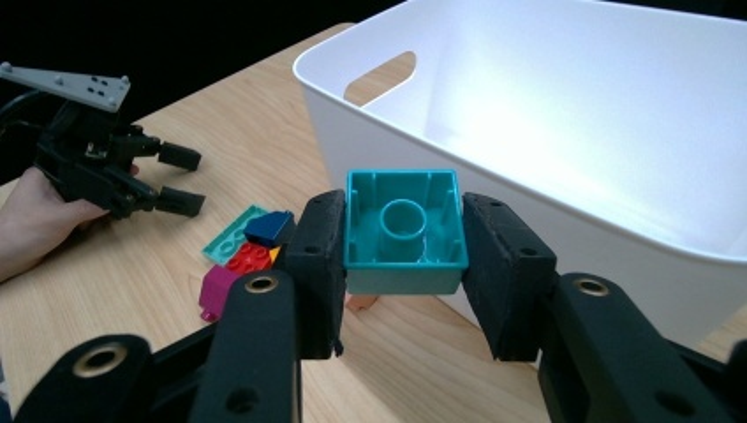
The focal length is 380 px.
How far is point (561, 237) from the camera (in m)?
0.14
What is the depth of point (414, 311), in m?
0.28
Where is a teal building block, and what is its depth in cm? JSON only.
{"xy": [406, 245], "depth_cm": 9.6}
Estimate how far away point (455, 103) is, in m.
0.37
